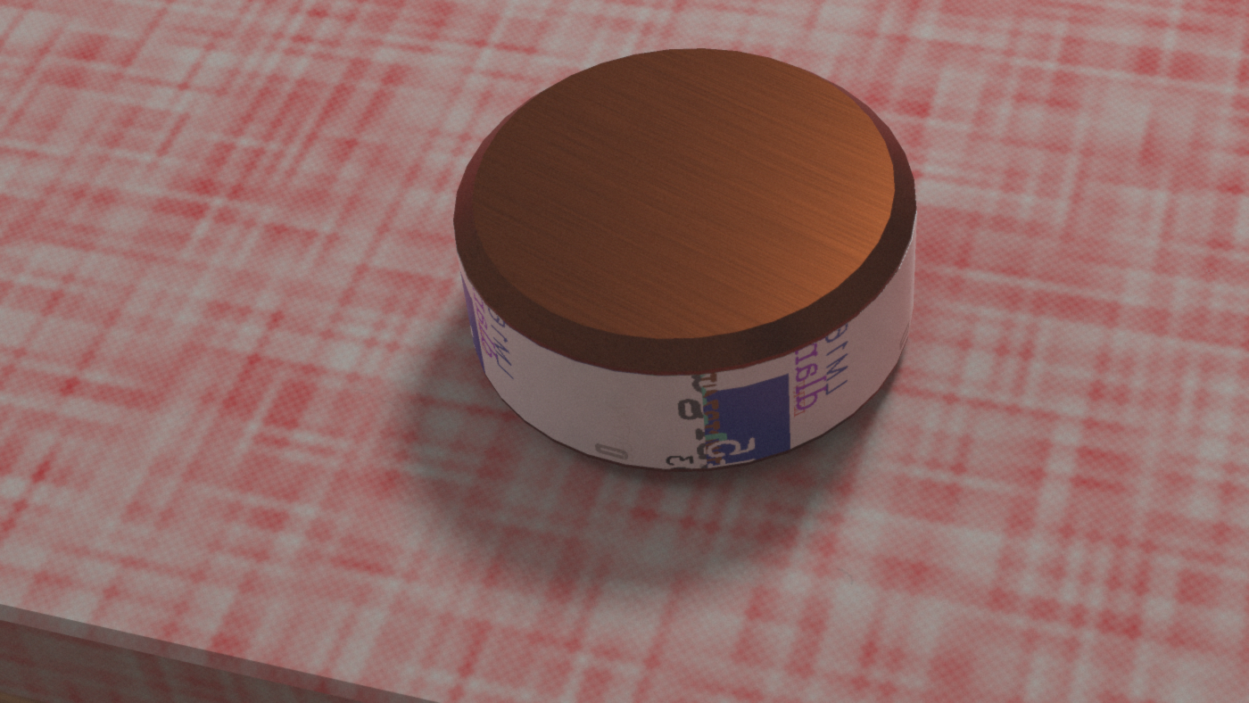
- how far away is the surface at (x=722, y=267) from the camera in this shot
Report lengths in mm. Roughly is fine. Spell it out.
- Three hundred seventy-six millimetres.
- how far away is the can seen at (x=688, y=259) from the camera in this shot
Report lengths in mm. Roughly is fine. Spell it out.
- Three hundred seventy-eight millimetres.
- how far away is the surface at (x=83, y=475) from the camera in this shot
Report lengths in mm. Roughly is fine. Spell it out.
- Four hundred millimetres.
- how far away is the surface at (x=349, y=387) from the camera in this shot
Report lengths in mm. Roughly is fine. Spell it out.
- Four hundred ten millimetres.
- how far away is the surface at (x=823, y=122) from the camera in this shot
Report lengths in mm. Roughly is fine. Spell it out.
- Three hundred ninety-nine millimetres.
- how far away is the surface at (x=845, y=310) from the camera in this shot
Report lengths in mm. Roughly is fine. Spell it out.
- Three hundred seventy-one millimetres.
